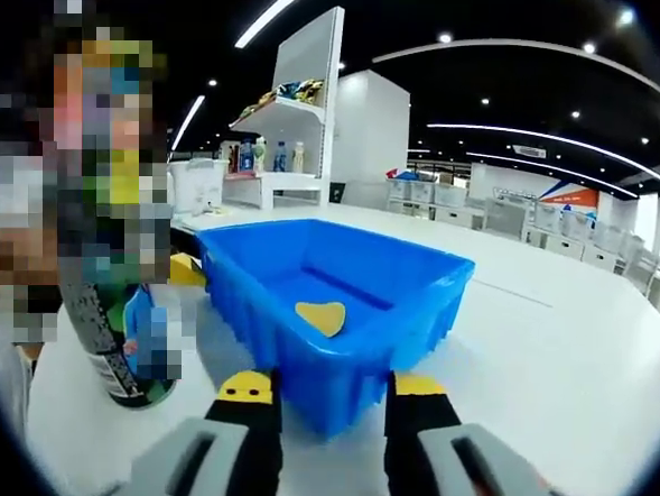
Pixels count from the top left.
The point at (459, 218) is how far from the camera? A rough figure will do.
Roughly 207 cm from the viewpoint.

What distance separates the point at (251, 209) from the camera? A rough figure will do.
That's 102 cm.

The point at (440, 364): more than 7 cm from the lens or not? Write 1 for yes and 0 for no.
1

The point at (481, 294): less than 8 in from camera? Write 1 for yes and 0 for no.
0

